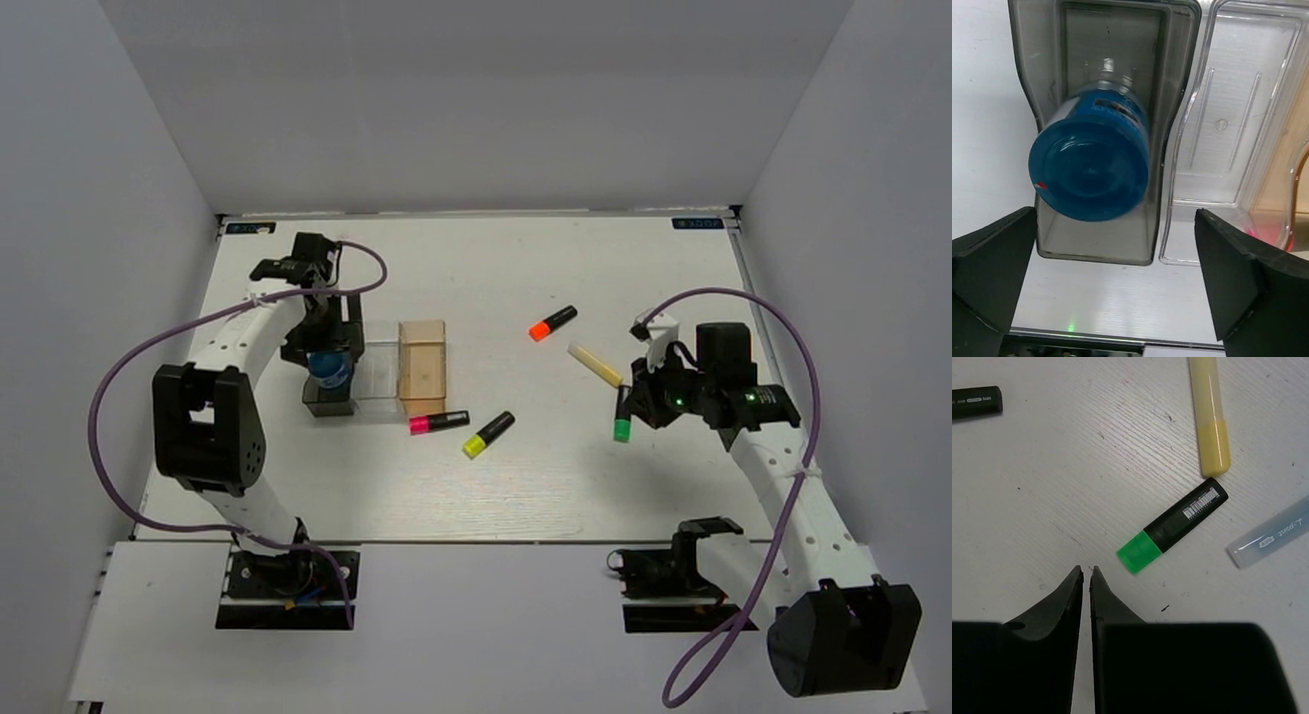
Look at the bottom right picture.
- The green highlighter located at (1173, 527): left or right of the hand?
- Right.
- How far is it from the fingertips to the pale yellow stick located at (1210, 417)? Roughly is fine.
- 173 mm.
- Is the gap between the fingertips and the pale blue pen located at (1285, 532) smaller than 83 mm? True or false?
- False.
